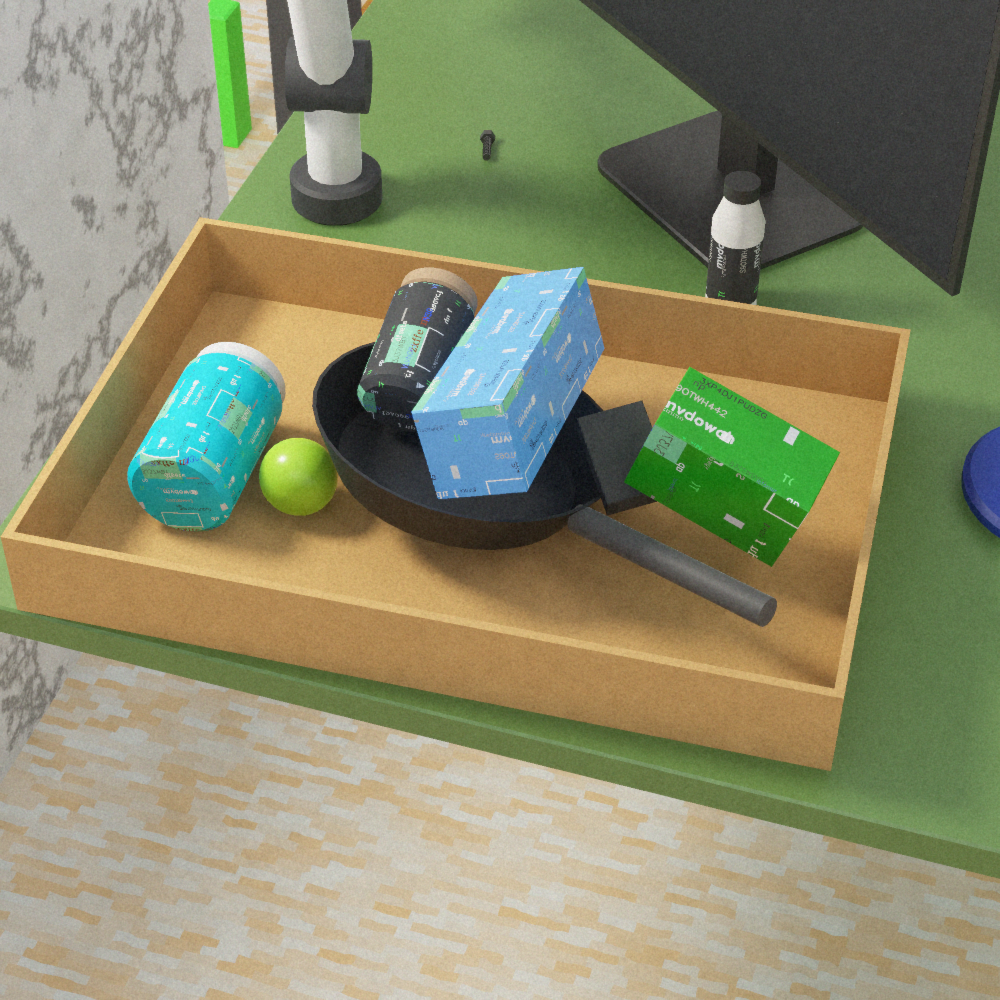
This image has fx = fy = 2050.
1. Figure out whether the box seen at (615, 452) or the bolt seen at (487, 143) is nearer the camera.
The box.
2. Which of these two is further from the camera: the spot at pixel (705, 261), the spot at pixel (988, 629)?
The spot at pixel (705, 261).
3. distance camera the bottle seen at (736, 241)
Around 1.70m.
